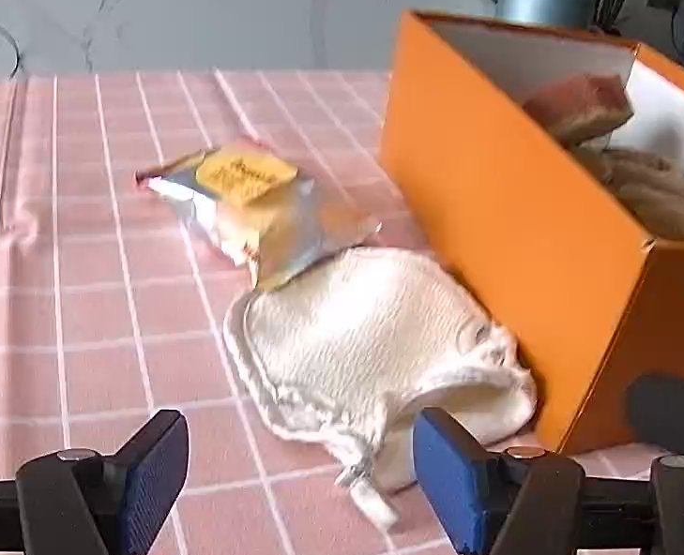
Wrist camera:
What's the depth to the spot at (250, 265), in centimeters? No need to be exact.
Around 37 centimeters.
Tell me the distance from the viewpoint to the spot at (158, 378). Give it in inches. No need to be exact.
Around 12 inches.
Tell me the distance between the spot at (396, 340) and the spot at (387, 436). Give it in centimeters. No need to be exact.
Around 6 centimeters.
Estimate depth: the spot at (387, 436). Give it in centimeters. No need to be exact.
Around 28 centimeters.
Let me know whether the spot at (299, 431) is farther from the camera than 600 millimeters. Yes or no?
No.
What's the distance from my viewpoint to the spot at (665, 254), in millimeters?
Around 232 millimeters.
